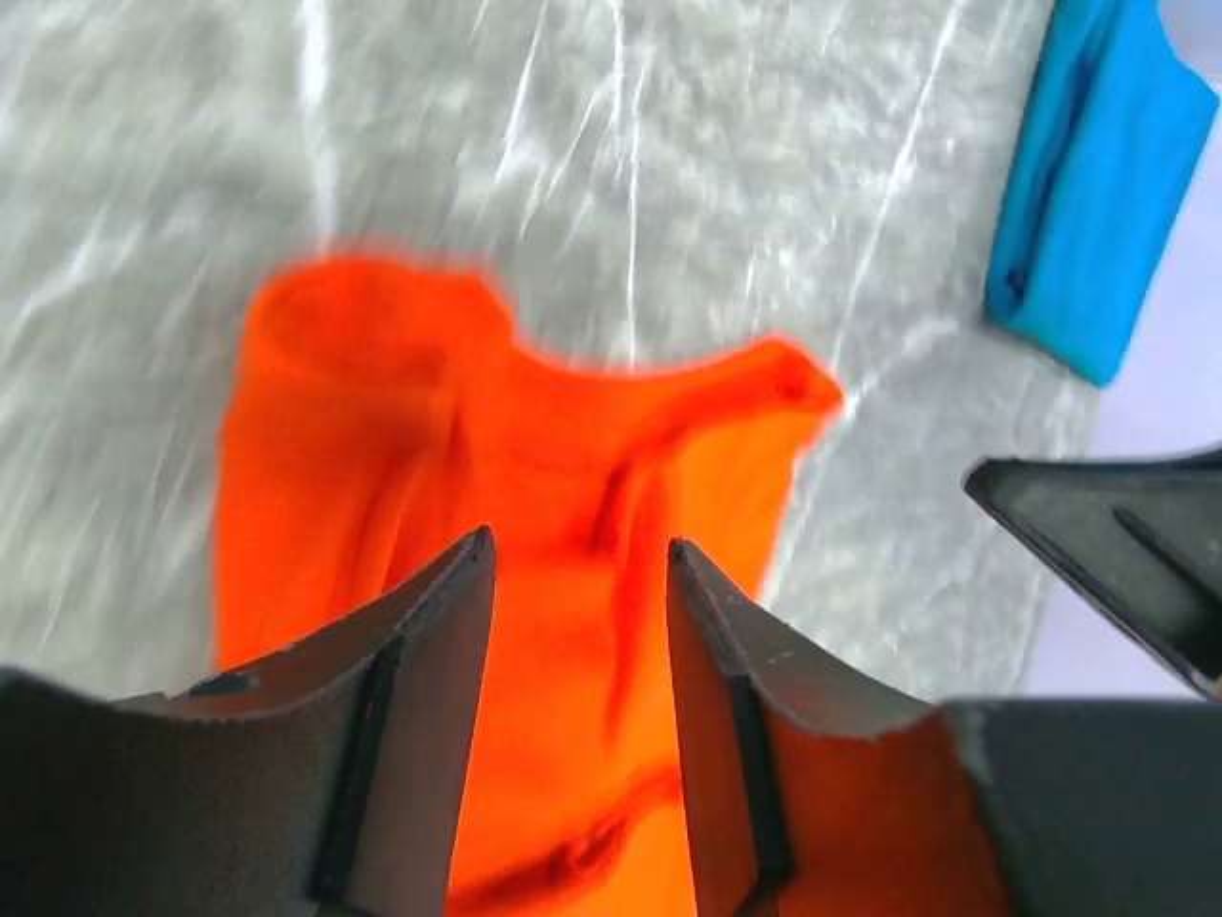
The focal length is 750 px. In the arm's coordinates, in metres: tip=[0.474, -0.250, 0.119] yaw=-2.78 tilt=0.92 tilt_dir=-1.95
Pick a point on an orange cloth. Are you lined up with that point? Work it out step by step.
Orange cloth: pixel (392, 425)
Going straight down, the gripper lands at: (393, 468)
Gap right in the image: about 0.001 m
Gap up in the image: about 0.013 m
Image right, in the arm's axes = (cos(yaw), sin(yaw)) = (cos(-2.78), sin(-2.78)) = (-0.935, -0.354)
Image up, in the arm's axes = (-sin(yaw), cos(yaw)) = (0.354, -0.935)
Move = gap right * image right + gap up * image up = 0.001 * (-0.935, -0.354) + 0.013 * (0.354, -0.935) = (0.004, -0.013) m
Target = tip + move = (0.474, -0.250) + (0.004, -0.013) = (0.478, -0.263) m
Distance to move = sqrt(0.004^2 + (-0.013)^2) = 0.014 m
Lined up (within 0.02 m)? 0.014 < 0.02, so yes
